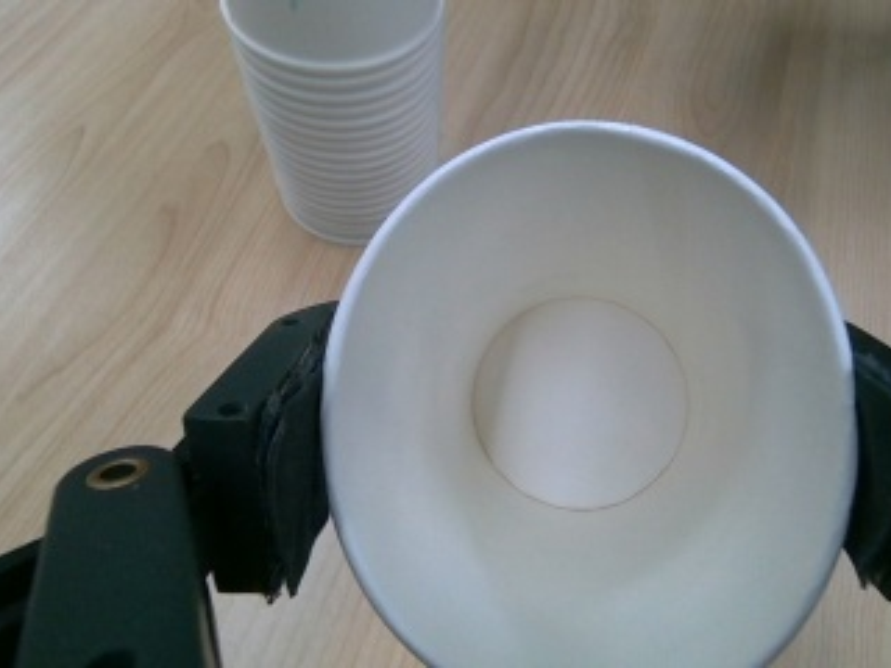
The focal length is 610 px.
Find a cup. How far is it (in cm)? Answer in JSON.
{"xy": [338, 59], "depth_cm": 18.5}
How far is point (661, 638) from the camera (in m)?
0.08
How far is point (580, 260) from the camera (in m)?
0.12
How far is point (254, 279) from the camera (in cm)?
25.6
